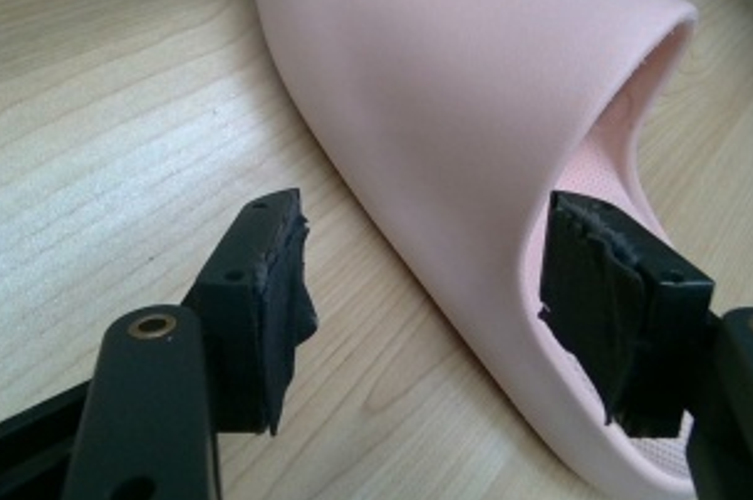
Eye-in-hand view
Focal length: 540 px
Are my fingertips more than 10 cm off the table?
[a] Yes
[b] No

b

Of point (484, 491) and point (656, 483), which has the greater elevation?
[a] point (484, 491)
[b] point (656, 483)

b

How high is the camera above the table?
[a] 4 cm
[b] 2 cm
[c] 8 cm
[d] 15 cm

d

